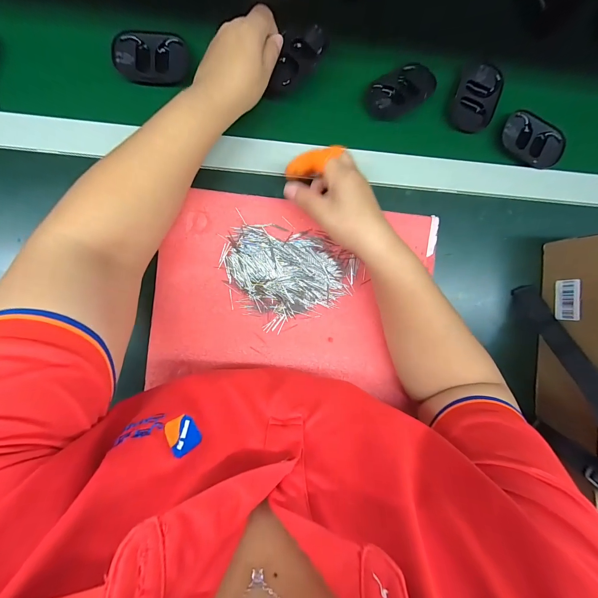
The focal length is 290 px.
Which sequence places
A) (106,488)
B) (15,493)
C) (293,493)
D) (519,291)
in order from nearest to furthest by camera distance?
(15,493), (106,488), (293,493), (519,291)

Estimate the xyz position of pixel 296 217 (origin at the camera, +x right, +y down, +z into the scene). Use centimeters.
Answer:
(-0.3, -10.3, 36.6)

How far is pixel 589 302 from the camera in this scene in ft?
1.11

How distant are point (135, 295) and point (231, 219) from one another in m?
0.14

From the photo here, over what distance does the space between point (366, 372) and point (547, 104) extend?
0.65 metres

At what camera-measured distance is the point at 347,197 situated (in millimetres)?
290

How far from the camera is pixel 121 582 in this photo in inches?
4.81

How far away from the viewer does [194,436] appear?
0.21 meters

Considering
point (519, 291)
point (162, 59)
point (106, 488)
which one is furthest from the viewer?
point (519, 291)

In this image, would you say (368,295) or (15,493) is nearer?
(15,493)

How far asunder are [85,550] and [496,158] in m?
0.55

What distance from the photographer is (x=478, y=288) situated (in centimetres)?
40.1

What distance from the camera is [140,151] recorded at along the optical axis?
0.26 meters

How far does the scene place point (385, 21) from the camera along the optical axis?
528mm

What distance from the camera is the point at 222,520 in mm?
163

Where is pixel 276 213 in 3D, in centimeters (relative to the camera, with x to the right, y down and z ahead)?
(-2.8, -10.7, 36.2)

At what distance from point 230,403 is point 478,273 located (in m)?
0.36

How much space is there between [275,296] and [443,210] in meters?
0.25

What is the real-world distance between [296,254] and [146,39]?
1.026 ft

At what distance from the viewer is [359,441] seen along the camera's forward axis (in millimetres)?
225

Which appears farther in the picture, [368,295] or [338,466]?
[368,295]

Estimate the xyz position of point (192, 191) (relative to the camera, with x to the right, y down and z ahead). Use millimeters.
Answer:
(-131, -133, 361)

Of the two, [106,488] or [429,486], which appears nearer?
[106,488]
